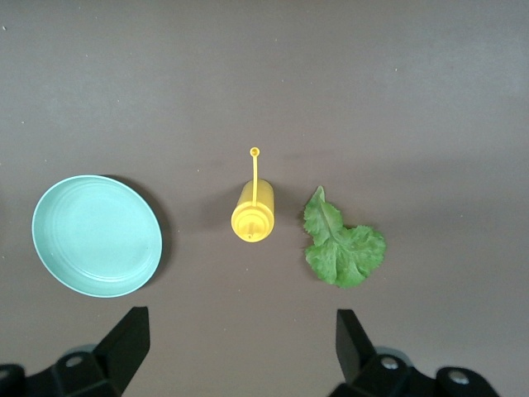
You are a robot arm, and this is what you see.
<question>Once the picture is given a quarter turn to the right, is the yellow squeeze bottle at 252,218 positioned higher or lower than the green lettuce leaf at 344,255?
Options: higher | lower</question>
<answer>higher</answer>
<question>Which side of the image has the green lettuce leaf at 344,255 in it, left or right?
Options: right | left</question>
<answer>right</answer>
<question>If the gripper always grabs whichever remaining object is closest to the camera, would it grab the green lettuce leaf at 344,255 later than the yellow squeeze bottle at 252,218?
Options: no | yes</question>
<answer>yes</answer>
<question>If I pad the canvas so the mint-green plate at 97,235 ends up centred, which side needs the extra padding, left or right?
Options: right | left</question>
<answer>left</answer>
